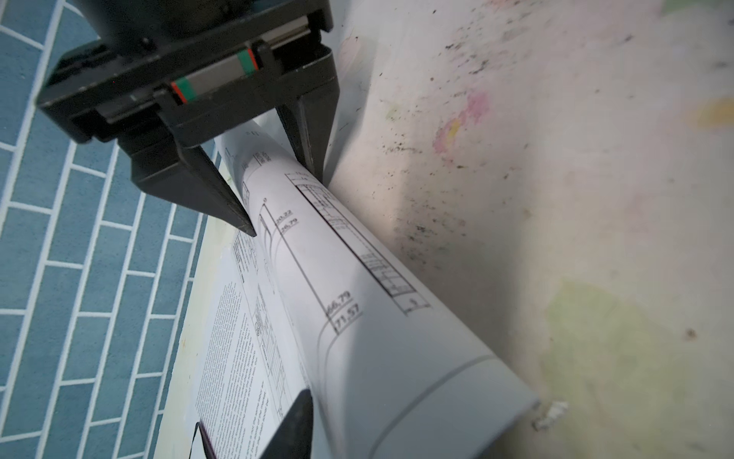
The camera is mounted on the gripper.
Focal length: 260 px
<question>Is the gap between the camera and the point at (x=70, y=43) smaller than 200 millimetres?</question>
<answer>No</answer>
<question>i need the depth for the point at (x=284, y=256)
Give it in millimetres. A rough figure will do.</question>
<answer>103 millimetres</answer>
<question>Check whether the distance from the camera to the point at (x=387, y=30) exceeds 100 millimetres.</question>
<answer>Yes</answer>
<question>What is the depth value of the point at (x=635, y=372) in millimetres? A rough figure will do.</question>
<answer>62 millimetres</answer>
